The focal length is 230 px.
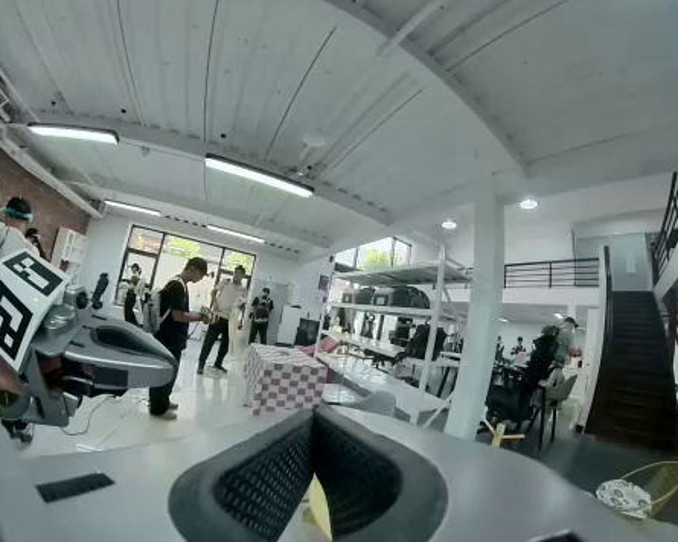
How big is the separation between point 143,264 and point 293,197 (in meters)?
4.25

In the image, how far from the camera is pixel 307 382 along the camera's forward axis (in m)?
1.97

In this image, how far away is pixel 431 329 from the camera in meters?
1.77

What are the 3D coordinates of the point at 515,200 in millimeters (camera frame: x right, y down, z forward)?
(1736, -719, 1966)

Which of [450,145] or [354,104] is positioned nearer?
[354,104]

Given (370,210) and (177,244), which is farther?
(177,244)

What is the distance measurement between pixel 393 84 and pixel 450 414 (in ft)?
8.94

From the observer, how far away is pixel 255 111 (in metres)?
1.80

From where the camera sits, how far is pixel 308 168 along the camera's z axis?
8.629ft

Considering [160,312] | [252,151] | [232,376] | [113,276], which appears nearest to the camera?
[160,312]

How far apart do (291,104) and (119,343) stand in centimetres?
214.9

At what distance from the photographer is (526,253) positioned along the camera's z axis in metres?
6.16

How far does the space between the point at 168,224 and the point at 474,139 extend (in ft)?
19.43

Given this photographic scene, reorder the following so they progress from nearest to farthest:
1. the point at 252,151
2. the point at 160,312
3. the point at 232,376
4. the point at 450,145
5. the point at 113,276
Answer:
the point at 160,312 < the point at 450,145 < the point at 252,151 < the point at 232,376 < the point at 113,276

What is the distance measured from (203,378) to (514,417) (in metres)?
3.71

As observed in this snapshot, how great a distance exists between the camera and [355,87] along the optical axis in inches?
57.00

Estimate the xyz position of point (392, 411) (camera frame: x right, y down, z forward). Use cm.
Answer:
(36.4, 91.2, 133.4)

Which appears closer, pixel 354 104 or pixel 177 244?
pixel 354 104

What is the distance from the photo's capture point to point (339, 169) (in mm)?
2576

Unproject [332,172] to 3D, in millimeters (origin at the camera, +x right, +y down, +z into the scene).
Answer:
(-61, -1170, 2654)

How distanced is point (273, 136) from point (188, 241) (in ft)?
13.17

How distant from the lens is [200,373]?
2825 mm

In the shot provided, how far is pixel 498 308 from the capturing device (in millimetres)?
1900
